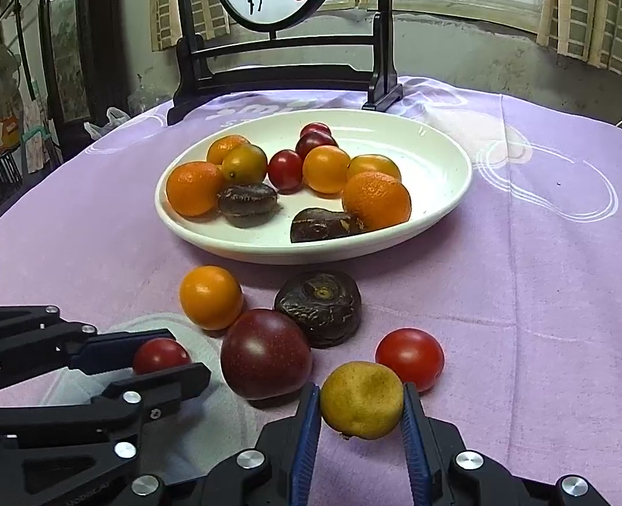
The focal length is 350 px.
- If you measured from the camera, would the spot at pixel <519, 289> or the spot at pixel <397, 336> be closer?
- the spot at pixel <397, 336>
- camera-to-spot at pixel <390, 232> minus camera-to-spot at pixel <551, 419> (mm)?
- ~64 mm
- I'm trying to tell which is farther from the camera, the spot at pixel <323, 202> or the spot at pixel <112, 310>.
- the spot at pixel <323, 202>
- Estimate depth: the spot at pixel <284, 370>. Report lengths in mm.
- ~140 mm
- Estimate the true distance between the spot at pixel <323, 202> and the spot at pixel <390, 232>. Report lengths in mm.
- ~96 mm
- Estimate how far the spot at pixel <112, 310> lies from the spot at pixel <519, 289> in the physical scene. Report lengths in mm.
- ~269 mm
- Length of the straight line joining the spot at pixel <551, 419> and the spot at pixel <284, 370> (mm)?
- ~127 mm
